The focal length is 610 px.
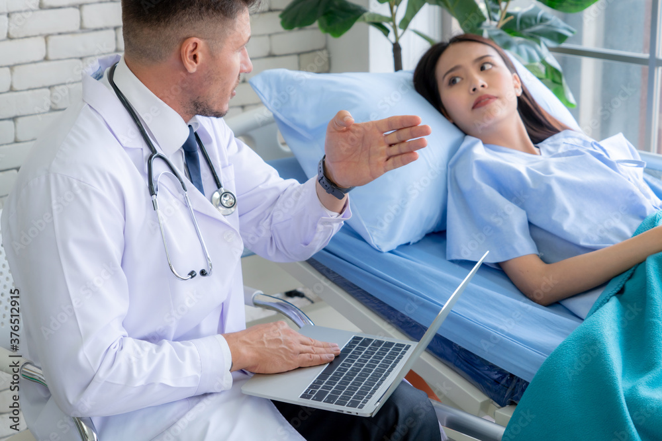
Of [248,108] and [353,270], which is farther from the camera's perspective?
[248,108]

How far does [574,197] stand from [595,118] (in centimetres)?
151

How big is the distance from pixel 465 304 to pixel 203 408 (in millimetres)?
600

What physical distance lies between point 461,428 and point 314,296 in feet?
5.56

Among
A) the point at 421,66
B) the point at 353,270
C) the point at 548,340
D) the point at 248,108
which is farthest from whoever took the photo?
the point at 248,108

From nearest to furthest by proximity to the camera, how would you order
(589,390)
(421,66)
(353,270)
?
1. (589,390)
2. (353,270)
3. (421,66)

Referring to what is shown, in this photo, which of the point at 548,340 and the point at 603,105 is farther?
the point at 603,105

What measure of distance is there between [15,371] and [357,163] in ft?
2.52

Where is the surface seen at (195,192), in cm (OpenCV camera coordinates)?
(-25, -5, 112)

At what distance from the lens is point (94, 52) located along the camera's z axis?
218cm

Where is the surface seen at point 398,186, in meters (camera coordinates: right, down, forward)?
(0.18, -0.09, 1.65)

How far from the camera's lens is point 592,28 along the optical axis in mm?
2711

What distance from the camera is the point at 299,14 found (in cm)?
219

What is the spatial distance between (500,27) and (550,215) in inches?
42.4

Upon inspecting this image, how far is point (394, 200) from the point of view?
1641 millimetres

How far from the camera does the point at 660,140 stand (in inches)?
101

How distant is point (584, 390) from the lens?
102 cm

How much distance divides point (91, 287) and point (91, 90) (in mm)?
369

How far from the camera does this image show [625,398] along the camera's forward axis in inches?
38.9

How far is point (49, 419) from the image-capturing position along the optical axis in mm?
1071

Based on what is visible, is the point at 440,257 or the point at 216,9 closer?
the point at 216,9

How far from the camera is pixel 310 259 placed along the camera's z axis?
173 cm

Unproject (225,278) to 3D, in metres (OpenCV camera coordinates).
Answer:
(-0.20, 0.11, 1.15)
